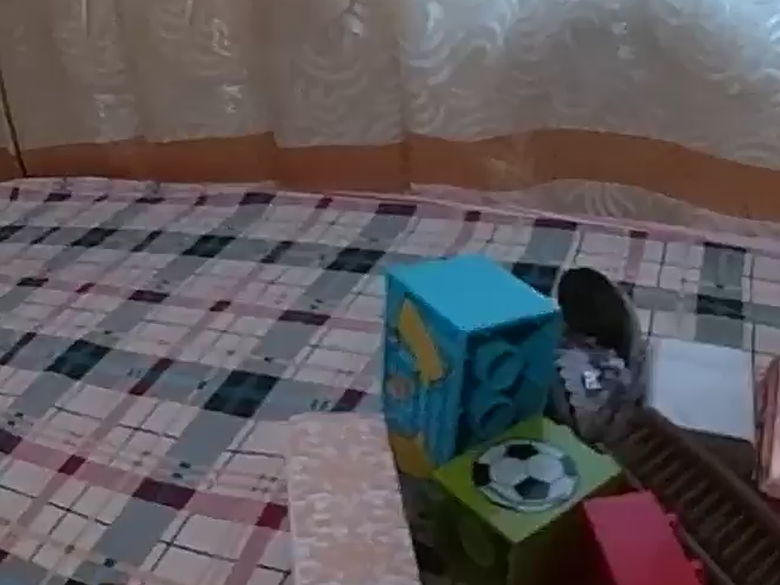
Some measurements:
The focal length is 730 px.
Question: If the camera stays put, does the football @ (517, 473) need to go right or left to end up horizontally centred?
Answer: left

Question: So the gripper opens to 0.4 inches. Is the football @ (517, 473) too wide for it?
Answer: yes

